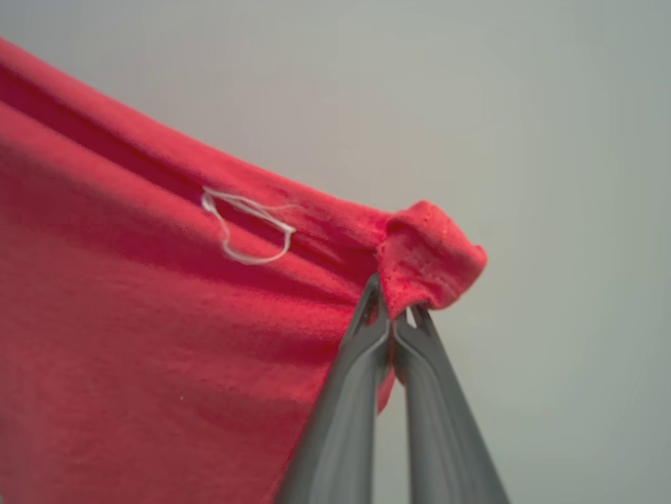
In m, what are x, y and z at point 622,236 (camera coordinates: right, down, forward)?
(0.232, -0.012, 0.249)

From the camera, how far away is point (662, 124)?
6.49 inches

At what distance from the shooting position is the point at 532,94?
0.792 ft

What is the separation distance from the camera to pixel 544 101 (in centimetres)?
23.3

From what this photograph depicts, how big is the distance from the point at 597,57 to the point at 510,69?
0.075 metres

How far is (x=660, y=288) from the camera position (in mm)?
247

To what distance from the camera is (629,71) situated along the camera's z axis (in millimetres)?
168

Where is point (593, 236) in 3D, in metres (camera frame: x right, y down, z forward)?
(0.216, -0.013, 0.262)

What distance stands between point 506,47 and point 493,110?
0.048m

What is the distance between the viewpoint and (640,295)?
258 millimetres

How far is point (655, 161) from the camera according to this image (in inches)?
7.06

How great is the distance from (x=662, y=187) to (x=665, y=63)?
75 mm

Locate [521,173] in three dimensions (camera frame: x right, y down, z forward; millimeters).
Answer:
(158, -67, 274)

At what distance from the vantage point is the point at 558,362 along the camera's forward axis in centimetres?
32.8

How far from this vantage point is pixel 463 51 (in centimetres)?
27.1

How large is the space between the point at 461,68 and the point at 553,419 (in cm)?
35.8

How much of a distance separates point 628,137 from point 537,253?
0.437 feet

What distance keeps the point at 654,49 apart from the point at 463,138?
0.478 feet
